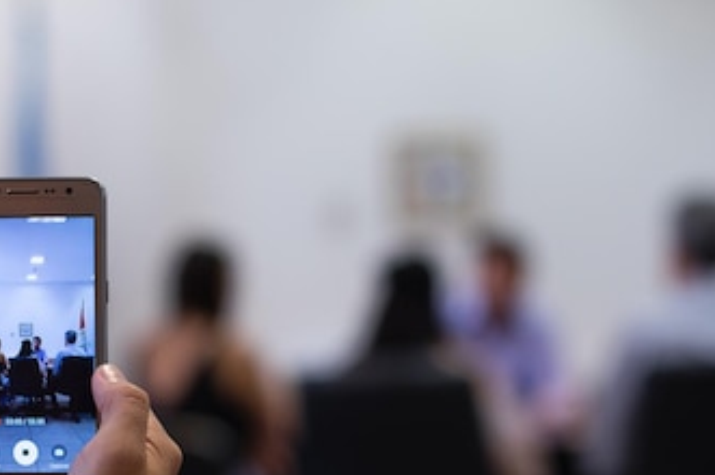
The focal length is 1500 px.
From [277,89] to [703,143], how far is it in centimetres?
203

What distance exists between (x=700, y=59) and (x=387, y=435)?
4247 millimetres

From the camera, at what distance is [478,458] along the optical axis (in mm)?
3386

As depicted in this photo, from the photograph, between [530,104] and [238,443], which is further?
[530,104]

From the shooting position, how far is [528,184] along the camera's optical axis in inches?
281

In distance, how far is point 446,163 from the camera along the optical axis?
283 inches

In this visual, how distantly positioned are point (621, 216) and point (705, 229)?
3.08m

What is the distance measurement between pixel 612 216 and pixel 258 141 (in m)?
1.72

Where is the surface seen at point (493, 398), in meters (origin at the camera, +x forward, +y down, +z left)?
(3.77, 0.41, -0.34)

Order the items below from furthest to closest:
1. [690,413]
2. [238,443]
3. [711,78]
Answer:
[711,78] > [238,443] > [690,413]

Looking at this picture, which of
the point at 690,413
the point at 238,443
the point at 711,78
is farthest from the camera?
the point at 711,78

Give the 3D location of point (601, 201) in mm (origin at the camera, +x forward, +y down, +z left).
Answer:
(7091, -168, -1152)

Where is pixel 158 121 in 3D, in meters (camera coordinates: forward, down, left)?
(7.27, -0.55, 0.95)

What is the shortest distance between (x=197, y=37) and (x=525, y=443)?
12.9ft

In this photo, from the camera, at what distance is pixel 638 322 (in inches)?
152

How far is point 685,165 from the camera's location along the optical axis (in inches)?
279

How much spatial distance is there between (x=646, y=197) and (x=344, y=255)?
145cm

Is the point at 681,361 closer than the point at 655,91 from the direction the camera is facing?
Yes

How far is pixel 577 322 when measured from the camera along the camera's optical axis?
7.07 m

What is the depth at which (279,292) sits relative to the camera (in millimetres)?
7163

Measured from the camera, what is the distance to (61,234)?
3.08ft

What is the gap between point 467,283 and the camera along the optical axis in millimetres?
7057

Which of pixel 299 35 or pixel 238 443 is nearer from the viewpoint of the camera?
pixel 238 443
